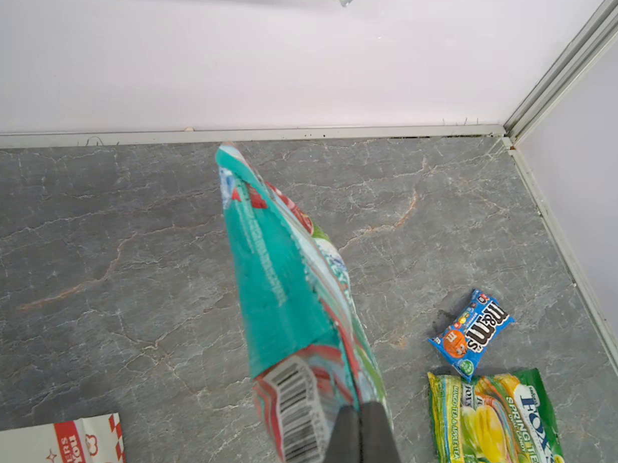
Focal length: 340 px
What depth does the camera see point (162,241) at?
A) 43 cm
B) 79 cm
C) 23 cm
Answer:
A
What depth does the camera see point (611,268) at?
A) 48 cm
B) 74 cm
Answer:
A
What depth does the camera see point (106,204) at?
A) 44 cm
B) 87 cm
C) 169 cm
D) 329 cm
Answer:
A
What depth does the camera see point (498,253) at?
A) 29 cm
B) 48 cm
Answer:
B
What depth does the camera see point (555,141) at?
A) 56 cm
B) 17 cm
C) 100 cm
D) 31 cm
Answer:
A
